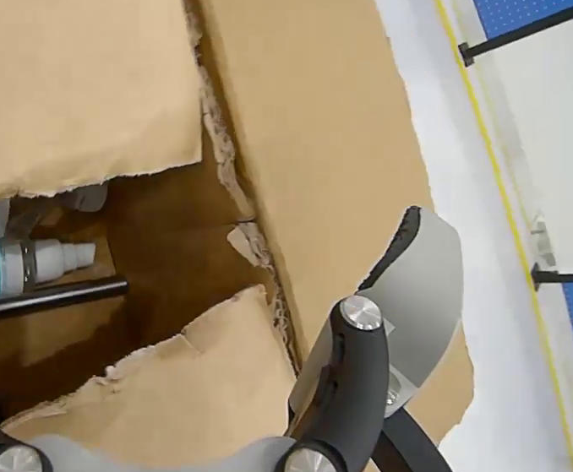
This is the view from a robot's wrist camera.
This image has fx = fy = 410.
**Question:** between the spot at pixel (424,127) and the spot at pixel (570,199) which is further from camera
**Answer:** spot at pixel (570,199)

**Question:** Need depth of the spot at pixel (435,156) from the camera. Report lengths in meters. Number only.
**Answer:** 2.09

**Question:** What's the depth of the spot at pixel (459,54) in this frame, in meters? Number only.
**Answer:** 2.41

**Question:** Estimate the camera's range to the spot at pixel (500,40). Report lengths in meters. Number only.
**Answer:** 2.37

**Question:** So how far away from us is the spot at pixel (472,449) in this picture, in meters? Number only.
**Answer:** 2.12

